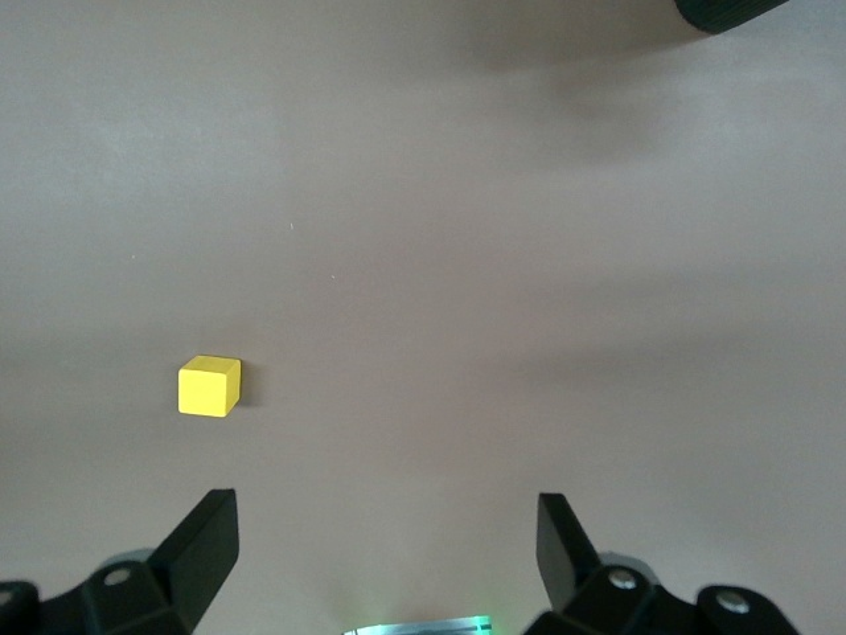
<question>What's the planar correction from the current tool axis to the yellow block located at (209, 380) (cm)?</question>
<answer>left: 20.9 centimeters, then down: 4.5 centimeters</answer>
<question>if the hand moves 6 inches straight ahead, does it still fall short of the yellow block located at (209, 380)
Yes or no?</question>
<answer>yes</answer>
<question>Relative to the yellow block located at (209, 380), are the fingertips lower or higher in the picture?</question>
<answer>lower</answer>
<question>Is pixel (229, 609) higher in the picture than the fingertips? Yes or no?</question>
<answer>no</answer>
